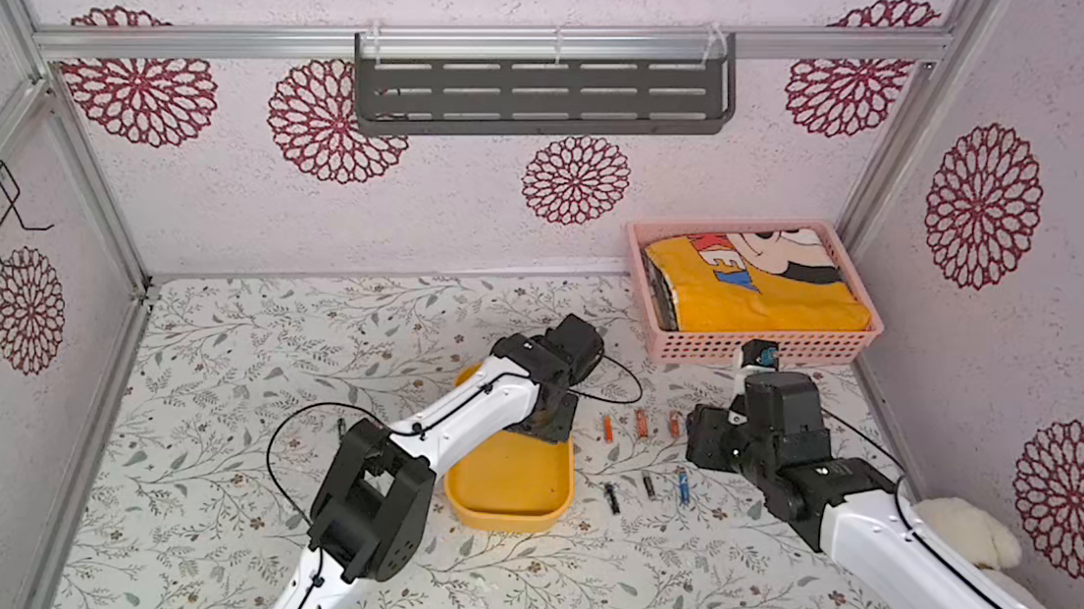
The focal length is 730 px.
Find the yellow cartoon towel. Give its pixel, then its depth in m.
(758, 280), 1.132 m
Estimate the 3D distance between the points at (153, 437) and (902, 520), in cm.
91.2
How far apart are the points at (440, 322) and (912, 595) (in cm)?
78.1
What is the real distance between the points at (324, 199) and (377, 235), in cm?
11.2
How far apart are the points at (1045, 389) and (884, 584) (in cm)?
48.4
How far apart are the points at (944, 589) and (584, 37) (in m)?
0.741
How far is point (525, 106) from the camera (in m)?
0.957
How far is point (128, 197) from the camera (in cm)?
115.5
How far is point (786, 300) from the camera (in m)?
1.095
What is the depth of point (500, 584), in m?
0.904
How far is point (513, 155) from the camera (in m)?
1.117
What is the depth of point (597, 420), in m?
1.064
